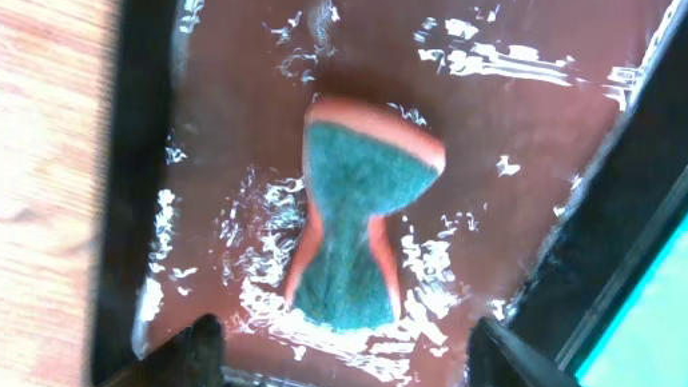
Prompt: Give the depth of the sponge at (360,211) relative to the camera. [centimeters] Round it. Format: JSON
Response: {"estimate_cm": 16}

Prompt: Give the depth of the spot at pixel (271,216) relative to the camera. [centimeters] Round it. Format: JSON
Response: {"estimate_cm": 19}

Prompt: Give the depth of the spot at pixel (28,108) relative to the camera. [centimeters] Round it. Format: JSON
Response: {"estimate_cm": 19}

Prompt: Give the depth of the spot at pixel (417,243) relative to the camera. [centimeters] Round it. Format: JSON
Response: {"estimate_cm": 19}

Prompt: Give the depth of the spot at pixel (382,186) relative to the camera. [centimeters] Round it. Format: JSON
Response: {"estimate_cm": 16}

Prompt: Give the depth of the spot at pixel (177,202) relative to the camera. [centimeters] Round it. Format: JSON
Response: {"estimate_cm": 20}

